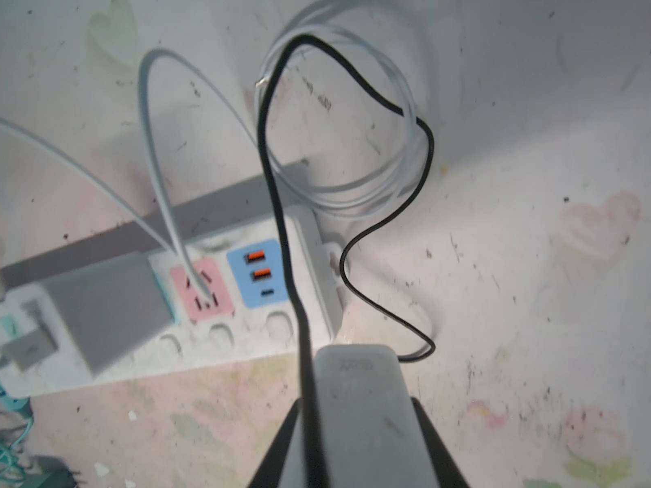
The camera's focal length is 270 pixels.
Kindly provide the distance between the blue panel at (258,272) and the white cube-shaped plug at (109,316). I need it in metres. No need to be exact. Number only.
0.08
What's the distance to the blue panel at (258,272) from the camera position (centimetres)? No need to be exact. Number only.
16
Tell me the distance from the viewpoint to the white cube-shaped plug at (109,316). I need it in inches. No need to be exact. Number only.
6
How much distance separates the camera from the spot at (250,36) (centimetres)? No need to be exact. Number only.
16
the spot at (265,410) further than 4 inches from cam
yes
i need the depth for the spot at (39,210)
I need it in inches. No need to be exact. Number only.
9
